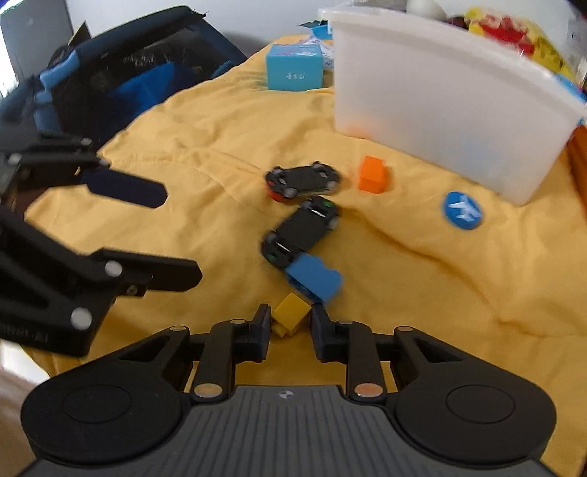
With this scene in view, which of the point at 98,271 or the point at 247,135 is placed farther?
the point at 247,135

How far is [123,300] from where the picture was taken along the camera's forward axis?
16.3 centimetres

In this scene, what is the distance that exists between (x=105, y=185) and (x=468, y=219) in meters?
0.255

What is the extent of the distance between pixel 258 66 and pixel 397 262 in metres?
0.395

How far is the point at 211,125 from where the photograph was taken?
0.282 metres

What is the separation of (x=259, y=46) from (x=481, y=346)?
1035 millimetres

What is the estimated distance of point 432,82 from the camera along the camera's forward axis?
175 millimetres

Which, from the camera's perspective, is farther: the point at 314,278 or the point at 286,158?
the point at 286,158

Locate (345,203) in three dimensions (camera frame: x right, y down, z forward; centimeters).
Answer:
(4.2, -3.3, 20.7)

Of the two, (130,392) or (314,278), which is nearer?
(130,392)

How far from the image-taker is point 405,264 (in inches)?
6.94

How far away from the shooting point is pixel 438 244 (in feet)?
0.604

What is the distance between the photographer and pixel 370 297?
0.164m

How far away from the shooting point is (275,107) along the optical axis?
0.302 metres

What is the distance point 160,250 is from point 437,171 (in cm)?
25.6

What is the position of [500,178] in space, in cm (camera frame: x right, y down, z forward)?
(20.4, -6.6, 20.2)

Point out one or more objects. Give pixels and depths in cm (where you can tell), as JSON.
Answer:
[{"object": "yellow cloth", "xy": [205, 146], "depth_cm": 26.1}, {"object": "orange block", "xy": [374, 179], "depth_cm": 21.4}, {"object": "blue disc", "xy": [463, 210], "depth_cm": 19.6}, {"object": "blue block", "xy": [315, 279], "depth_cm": 16.2}, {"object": "small yellow block", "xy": [291, 312], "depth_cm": 14.4}, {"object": "dark bag", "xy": [121, 73]}]

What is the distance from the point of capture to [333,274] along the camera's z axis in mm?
164
